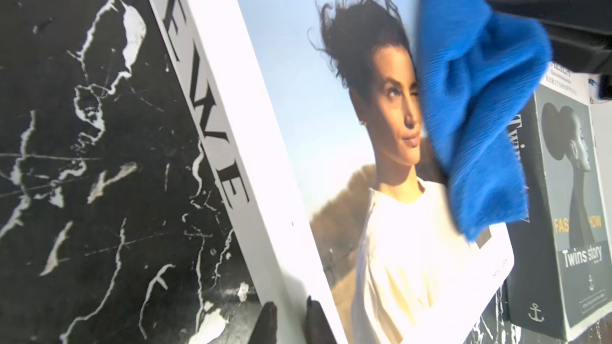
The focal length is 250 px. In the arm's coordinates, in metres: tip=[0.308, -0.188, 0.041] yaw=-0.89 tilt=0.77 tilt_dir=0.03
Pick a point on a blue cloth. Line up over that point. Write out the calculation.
Blue cloth: pixel (484, 57)
Spot straight below the gripper: (294, 315)
Error right in the picture ≈ 0.124 m
Error up in the picture ≈ 0.121 m
Picture right, in the arm's axes = (cos(yaw), sin(yaw)) = (cos(-0.89), sin(-0.89)) = (0.629, -0.777)
Picture up, in the arm's axes = (-sin(yaw), cos(yaw)) = (0.777, 0.629)
Move = error right · picture right + error up · picture up = 0.124 · (0.629, -0.777) + 0.121 · (0.777, 0.629) = (0.172, -0.020) m
Target = tip + move = (0.308, -0.188) + (0.172, -0.020) = (0.480, -0.208) m
Distance to move = √(0.172² + (-0.020)²) = 0.173 m
Lined up already (within 0.02 m)? 0.173 ≥ 0.02, so no
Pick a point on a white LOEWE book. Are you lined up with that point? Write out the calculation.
White LOEWE book: pixel (288, 32)
Spot straight below the gripper: (294, 315)
Error right in the picture ≈ 0.002 m
Error up in the picture ≈ 0.110 m
Picture right, in the arm's axes = (cos(yaw), sin(yaw)) = (cos(-0.89), sin(-0.89)) = (0.629, -0.777)
Picture up, in the arm's axes = (-sin(yaw), cos(yaw)) = (0.777, 0.629)
Move = error right · picture right + error up · picture up = 0.002 · (0.629, -0.777) + 0.110 · (0.777, 0.629) = (0.087, 0.068) m
Target = tip + move = (0.308, -0.188) + (0.087, 0.068) = (0.395, -0.120) m
Distance to move = √(0.087² + 0.068²) = 0.110 m
Lined up (within 0.02 m)? 0.110 ≥ 0.02, so no
